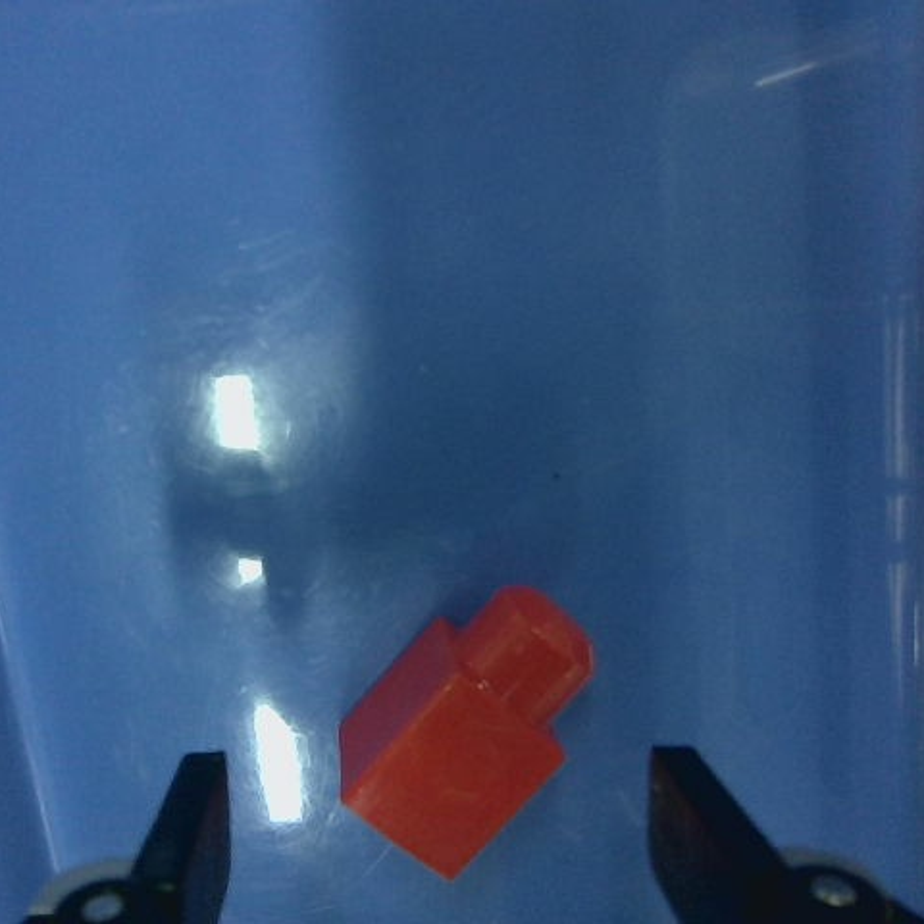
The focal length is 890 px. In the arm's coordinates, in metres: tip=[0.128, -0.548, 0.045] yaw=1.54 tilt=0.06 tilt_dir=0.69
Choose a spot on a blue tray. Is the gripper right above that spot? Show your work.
Blue tray: at (35, 385)
Spot straight below the gripper: (423, 725)
Offset right in the picture ≈ -0.082 m
Offset up in the picture ≈ 0.071 m
Picture right, in the arm's axes = (cos(yaw), sin(yaw)) = (cos(1.54), sin(1.54)) = (0.031, 1.000)
Picture up, in the arm's axes = (-sin(yaw), cos(yaw)) = (-1.000, 0.031)
Move = offset right * picture right + offset up * picture up = -0.082 * (0.031, 1.000) + 0.071 * (-1.000, 0.031) = (-0.074, -0.080) m
New position = tip + move = (0.128, -0.548) + (-0.074, -0.080) = (0.054, -0.628) m
Distance to move = sqrt((-0.074)^2 + (-0.080)^2) = 0.109 m
Lined up (within 0.02 m)? 0.109 >= 0.02, so no
